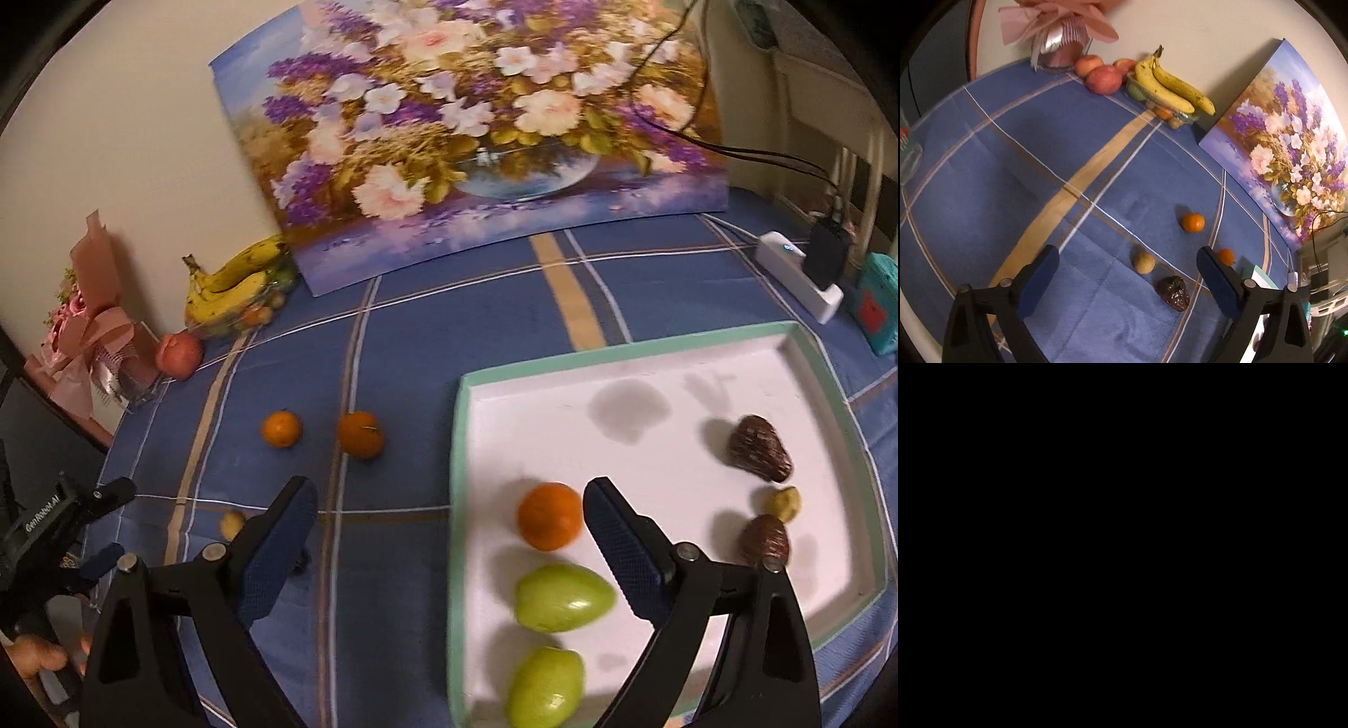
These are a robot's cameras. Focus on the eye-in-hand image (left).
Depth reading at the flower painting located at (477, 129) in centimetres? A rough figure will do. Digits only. 29
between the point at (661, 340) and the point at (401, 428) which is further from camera point at (401, 428)
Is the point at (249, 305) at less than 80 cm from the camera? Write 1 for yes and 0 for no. 1
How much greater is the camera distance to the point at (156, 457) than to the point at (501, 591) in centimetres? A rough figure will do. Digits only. 18
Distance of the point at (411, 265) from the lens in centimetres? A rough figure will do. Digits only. 40
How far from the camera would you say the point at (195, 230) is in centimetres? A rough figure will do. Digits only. 41
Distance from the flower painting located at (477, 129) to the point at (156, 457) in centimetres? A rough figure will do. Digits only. 59
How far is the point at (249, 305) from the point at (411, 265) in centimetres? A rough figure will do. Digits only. 24
